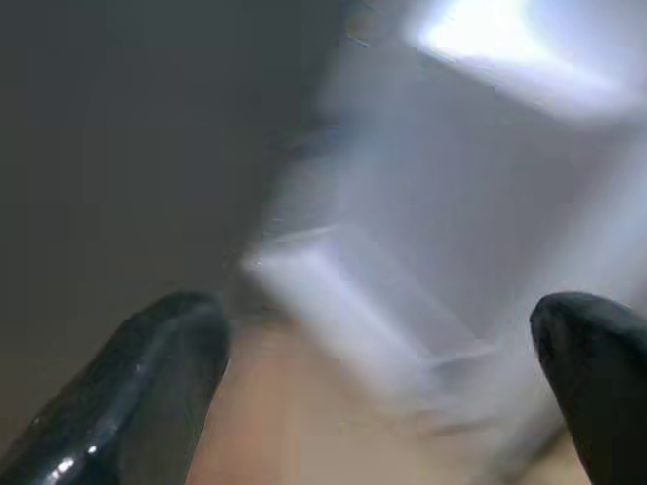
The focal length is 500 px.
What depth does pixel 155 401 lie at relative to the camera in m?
0.068

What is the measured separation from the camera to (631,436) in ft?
0.222

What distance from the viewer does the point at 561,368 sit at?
0.090m

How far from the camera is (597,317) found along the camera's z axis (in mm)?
80

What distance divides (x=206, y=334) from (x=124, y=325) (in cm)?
1.3

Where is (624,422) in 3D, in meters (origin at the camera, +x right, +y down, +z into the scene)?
(0.043, 0.026, 0.069)

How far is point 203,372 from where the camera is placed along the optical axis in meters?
0.087

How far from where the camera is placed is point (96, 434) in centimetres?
5.9

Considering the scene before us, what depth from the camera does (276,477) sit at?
0.827 m

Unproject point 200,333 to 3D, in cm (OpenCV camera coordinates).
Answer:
(-2.1, 1.6, 8.5)

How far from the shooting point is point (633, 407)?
2.65 inches

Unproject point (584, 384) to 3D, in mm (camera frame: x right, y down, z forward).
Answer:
(44, 24, 81)

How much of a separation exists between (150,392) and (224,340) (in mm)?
30

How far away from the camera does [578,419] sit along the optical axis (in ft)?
0.275
